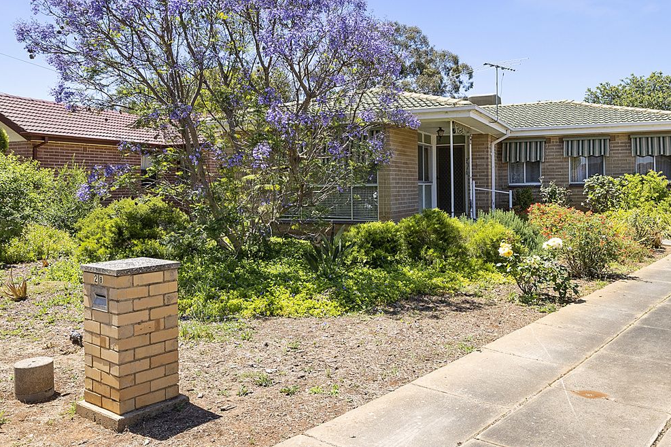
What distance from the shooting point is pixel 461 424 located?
3818 millimetres

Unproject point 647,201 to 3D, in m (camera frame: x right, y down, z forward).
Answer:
(8.85, -0.63, 15.39)

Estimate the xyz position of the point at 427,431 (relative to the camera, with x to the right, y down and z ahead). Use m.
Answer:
(0.61, 1.35, 3.72)

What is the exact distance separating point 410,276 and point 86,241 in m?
5.75

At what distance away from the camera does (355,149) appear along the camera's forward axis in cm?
932

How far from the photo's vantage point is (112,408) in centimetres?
392

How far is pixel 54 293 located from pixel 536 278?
6876 millimetres

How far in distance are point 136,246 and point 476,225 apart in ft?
20.3

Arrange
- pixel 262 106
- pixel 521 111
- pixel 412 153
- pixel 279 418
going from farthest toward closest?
1. pixel 521 111
2. pixel 412 153
3. pixel 262 106
4. pixel 279 418

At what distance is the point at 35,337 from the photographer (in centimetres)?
624

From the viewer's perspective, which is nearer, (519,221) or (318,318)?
(318,318)

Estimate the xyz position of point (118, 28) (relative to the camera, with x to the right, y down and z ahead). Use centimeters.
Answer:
(-318, -289, 828)

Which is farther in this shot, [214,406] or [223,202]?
[223,202]

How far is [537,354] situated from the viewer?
537 cm

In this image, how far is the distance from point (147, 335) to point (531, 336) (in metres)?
3.95

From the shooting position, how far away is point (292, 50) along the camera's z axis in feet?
26.8

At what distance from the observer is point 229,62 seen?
888 centimetres

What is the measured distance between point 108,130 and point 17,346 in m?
15.6

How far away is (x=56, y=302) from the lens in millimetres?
7751

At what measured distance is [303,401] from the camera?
4300 mm

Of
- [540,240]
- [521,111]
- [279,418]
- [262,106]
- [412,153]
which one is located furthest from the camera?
[521,111]

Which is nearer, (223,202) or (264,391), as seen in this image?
(264,391)

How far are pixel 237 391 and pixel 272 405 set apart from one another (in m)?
0.42
